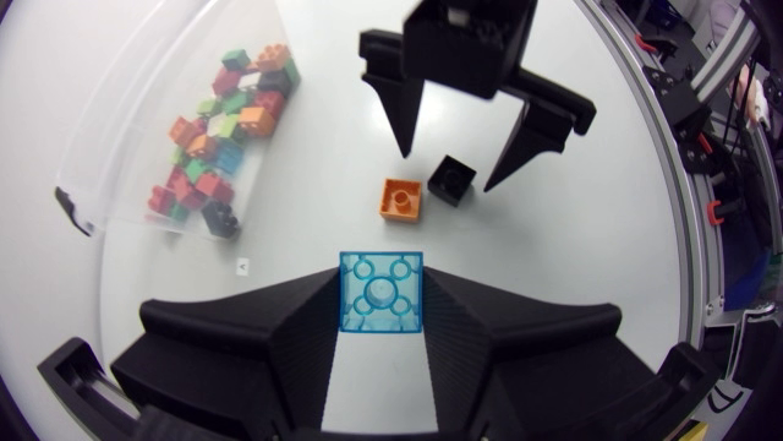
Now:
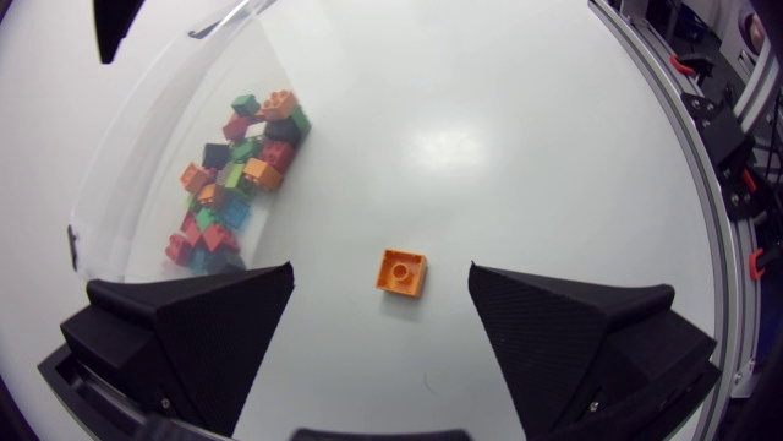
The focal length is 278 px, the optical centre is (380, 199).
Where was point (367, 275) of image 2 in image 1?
[369, 203]
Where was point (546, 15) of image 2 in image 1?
out of view
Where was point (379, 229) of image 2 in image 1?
[376, 164]
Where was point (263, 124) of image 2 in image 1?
[257, 75]
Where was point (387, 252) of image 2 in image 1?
[388, 181]
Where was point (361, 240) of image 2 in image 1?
[359, 175]
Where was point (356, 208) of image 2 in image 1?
[352, 147]
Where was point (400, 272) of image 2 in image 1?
[401, 198]
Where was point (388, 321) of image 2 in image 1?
[390, 246]
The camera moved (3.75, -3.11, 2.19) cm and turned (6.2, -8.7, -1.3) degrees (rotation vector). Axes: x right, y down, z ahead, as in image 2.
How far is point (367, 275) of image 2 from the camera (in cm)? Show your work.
In image 1: (369, 203)
Lens distortion: small
With the camera's turn undone = (369, 203) rotated by (-6.2, 8.7, 1.3) degrees = (411, 234)
Parallax in x = 411 - 367 = 44 px
Pixels from centre = 411 - 380 = 31 px
Depth = (focal length · move right - pixels from centre · move ahead) / parallax = (278 · 3.75 - 31 · 2.19) / 44 = (1042.5 - 67.89) / 44 = 974.61 / 44 = 22.2 cm
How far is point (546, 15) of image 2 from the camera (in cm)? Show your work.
In image 1: out of view, so can't triangulate
Depth ≈ 31.4 cm
